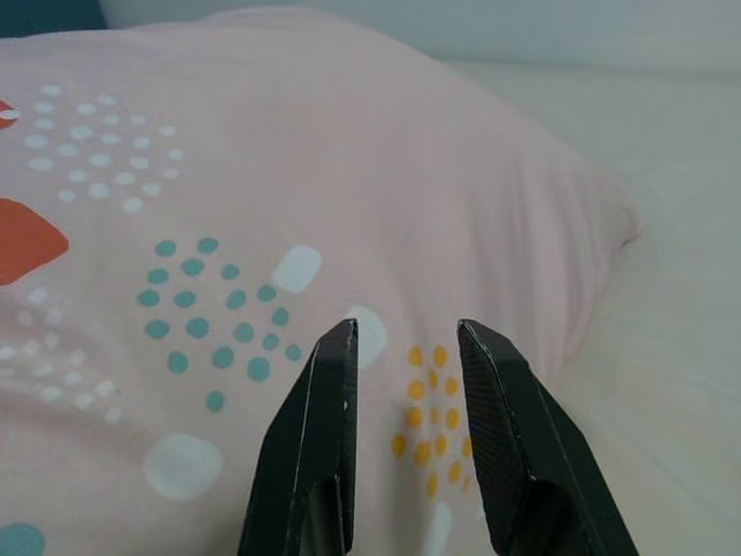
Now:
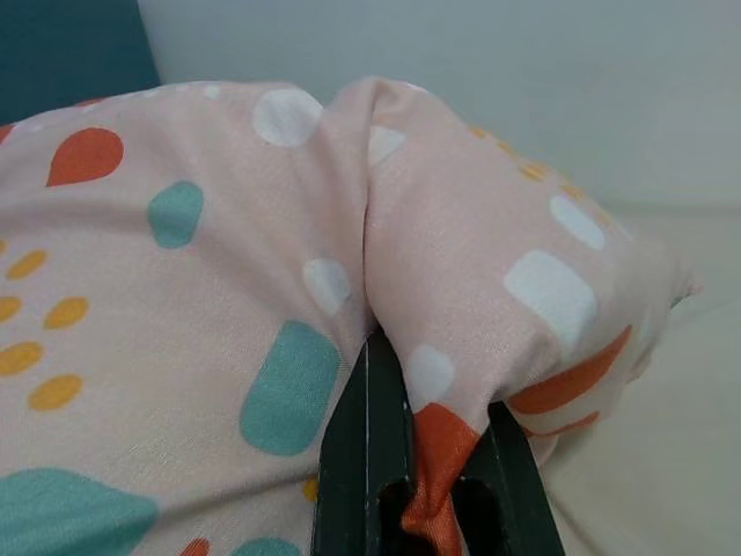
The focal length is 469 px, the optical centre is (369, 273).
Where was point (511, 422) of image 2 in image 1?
on the gripper
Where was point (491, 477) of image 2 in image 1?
on the gripper
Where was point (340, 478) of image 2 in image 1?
on the gripper
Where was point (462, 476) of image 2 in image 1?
on the gripper
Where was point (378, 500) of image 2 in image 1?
on the gripper
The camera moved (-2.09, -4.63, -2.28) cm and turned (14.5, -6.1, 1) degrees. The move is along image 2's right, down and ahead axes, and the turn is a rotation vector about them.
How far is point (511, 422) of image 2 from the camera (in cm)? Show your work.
Match in image 1: it moves with the camera, so can't triangulate
Depth ≈ 7.3 cm
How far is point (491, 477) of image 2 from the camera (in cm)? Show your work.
Match in image 1: it moves with the camera, so can't triangulate
Depth ≈ 6.6 cm
